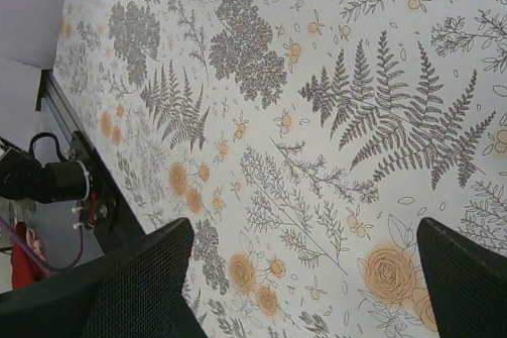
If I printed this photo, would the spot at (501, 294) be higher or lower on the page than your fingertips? Lower.
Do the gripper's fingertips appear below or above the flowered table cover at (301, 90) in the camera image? Below.
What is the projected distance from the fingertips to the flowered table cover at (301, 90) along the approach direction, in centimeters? 18.5 centimeters.
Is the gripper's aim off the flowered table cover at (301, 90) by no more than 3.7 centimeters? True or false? False.
